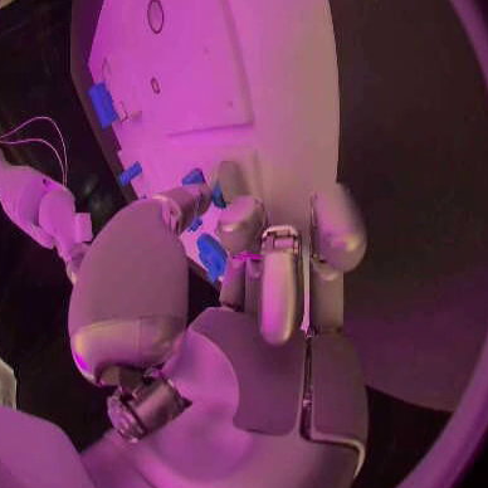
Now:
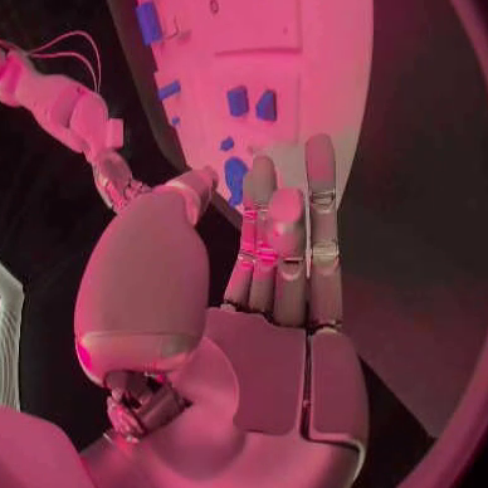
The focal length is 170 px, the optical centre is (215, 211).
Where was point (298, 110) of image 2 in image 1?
[261, 187]
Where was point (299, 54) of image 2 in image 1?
[252, 128]
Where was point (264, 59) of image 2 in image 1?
[215, 138]
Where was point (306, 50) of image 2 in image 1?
[258, 123]
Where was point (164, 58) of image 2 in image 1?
[123, 140]
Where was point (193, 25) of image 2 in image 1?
[142, 107]
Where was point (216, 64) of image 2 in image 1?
[170, 147]
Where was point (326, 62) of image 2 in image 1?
[284, 130]
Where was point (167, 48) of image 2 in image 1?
[124, 130]
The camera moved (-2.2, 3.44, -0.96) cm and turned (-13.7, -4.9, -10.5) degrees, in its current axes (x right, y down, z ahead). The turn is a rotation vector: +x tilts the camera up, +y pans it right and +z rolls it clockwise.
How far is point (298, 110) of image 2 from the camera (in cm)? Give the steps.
Same point in image 1: (261, 187)
Lens distortion: too large to triangulate
Depth by eye ~ 12.8 cm
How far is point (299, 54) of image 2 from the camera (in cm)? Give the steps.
Same point in image 1: (252, 128)
Lens distortion: too large to triangulate
Depth by eye ~ 10.0 cm
